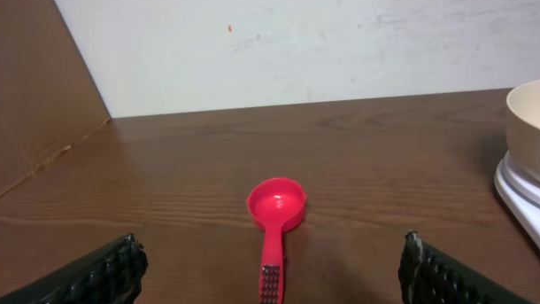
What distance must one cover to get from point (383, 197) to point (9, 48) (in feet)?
2.130

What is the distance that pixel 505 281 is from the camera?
0.752 feet

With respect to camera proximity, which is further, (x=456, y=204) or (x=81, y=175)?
(x=81, y=175)

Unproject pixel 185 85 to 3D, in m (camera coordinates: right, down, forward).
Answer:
(-0.186, -0.146, 0.636)

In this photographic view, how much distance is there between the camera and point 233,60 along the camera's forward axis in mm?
589

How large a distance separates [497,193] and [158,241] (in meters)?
0.385

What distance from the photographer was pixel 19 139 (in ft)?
1.665

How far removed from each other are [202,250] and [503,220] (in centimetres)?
30.9

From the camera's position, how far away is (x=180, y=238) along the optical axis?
0.327m

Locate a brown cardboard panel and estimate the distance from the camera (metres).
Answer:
(34, 99), 0.533 metres

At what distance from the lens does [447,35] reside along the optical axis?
50.2 cm

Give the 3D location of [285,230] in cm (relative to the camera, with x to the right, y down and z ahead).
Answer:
(1.7, 8.4, 30.7)

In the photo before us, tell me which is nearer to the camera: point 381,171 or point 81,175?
point 381,171

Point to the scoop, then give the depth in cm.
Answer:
(274, 226), 30.0 cm

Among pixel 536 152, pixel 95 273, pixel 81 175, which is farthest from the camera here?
pixel 81 175

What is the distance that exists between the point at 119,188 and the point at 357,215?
34.8 centimetres

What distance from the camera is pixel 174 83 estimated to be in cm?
63.7

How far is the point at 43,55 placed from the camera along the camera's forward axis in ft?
1.817

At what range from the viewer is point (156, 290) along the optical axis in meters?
0.274
